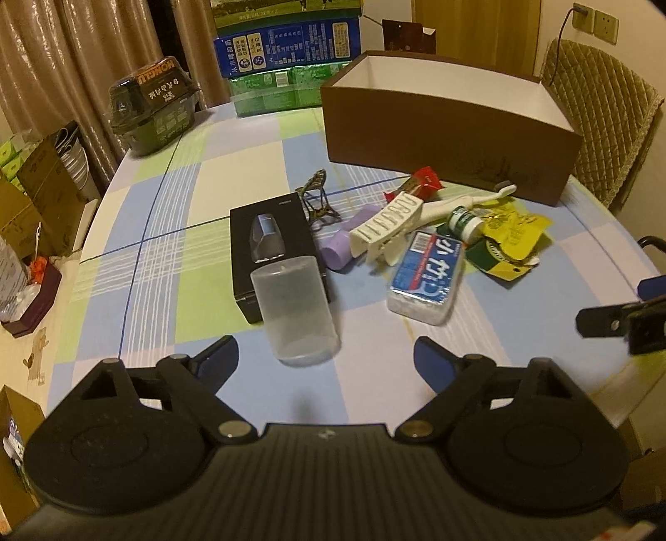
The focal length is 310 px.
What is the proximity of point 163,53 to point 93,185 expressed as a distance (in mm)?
763

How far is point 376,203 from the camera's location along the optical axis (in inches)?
14.70

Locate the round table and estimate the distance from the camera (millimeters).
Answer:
[175,195], 432 millimeters

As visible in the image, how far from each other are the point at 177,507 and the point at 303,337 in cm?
20.5

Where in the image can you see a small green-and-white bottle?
[465, 222]

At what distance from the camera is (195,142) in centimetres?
54.1

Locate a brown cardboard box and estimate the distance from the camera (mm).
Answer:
(441, 145), 349 mm

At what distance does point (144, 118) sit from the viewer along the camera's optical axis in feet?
1.53

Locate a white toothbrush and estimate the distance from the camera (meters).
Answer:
(465,199), 0.329 meters

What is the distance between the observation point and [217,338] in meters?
0.27

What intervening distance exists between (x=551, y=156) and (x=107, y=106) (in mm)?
1735

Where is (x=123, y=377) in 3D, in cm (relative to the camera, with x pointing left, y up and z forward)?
(6.1, -3.4, 7.4)

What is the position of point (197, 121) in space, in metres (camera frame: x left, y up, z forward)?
(0.296, 0.328, 0.615)

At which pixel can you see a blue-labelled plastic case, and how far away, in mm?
(424,276), 254 mm

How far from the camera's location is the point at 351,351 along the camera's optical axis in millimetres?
249

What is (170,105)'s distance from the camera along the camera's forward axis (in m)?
0.51

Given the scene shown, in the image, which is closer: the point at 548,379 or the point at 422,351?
the point at 548,379

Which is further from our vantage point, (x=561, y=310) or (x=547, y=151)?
(x=547, y=151)

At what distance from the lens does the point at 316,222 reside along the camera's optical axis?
36.1 cm

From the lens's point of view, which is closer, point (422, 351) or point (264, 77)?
point (422, 351)

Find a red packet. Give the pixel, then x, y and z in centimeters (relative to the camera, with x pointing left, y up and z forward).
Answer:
[423, 183], at (-10.9, 9.2, 33.2)

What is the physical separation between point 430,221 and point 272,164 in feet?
0.83

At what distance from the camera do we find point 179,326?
0.28 m
